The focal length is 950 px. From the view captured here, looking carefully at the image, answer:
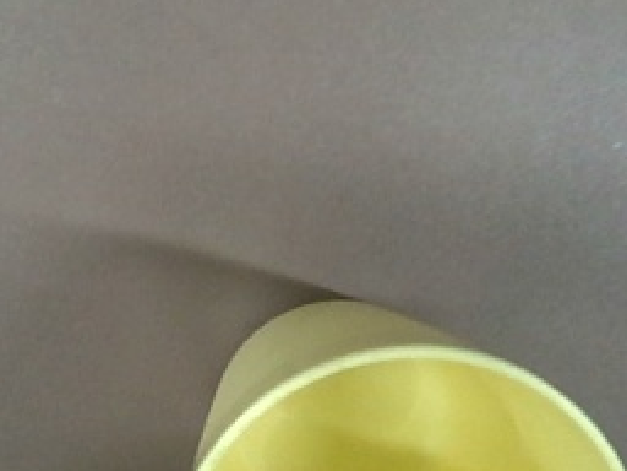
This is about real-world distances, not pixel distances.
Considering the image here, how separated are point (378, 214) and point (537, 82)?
1.87 inches

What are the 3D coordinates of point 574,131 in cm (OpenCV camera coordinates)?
(6.0, -2.4, 22.6)

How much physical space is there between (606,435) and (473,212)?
0.221ft

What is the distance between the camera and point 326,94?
0.215 meters

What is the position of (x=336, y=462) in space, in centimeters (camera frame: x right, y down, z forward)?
(0.5, 5.4, 22.6)

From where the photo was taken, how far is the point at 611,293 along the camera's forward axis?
23.5 cm

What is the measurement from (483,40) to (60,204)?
103mm

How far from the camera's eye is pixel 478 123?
0.222 m

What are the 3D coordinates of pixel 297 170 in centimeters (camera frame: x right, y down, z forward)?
(-0.4, -1.5, 21.7)

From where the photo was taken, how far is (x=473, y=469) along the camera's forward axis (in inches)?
8.36

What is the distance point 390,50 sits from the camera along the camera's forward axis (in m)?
0.216

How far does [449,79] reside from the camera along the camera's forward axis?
21.9cm

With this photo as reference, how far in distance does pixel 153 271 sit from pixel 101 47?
5.1 centimetres

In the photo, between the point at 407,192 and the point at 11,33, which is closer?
the point at 11,33

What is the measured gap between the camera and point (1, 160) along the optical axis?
206mm

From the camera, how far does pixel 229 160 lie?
0.703ft

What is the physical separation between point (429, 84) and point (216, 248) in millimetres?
61

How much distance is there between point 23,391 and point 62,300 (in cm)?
2.4

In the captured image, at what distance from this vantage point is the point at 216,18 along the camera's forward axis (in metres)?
0.208
